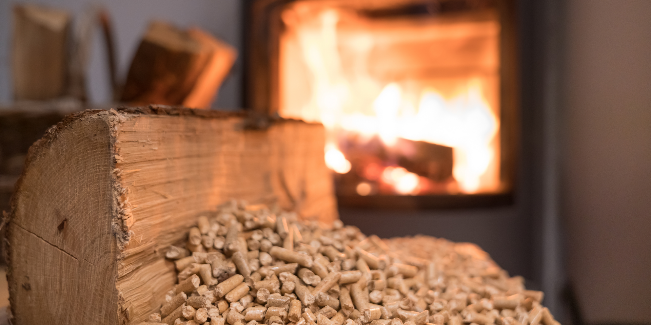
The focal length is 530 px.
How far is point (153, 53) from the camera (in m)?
0.689
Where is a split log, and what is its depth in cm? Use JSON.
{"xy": [178, 67], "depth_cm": 70.1}
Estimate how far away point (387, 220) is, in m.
0.760
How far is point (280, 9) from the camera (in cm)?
81.7
